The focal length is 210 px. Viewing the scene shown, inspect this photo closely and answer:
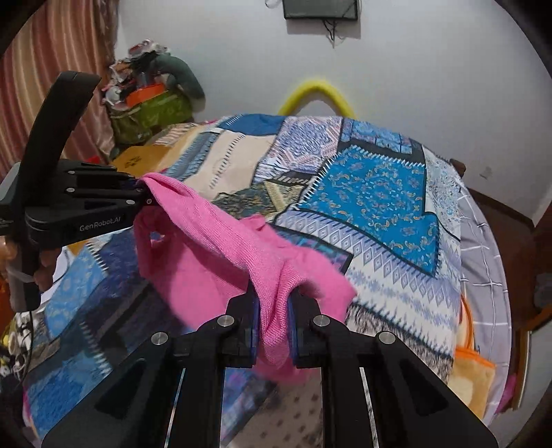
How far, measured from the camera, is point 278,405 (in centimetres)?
15.5

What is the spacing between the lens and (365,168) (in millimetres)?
412

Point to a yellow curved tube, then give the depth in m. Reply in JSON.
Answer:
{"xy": [317, 90], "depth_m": 1.045}

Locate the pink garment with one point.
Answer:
(214, 248)

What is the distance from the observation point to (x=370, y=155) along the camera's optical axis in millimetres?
424

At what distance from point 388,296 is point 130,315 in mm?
326

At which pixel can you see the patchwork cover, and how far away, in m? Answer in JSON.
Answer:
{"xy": [373, 193], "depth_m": 0.362}

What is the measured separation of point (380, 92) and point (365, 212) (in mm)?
1066

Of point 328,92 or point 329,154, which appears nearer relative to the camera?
point 329,154

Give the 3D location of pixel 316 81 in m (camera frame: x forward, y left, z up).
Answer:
(1.008, -0.272, 0.869)

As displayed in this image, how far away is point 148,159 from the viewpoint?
663mm

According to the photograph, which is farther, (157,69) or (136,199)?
(157,69)

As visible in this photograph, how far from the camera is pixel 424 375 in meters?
0.041

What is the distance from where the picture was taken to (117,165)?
66.9 cm

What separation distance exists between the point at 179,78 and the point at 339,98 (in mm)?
1077

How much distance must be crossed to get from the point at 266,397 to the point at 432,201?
0.409 m

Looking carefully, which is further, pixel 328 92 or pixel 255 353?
pixel 328 92

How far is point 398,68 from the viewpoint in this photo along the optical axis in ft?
2.443

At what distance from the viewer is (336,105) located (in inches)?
42.44

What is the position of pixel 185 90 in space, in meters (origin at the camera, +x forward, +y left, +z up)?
(1.226, 0.614, 1.011)
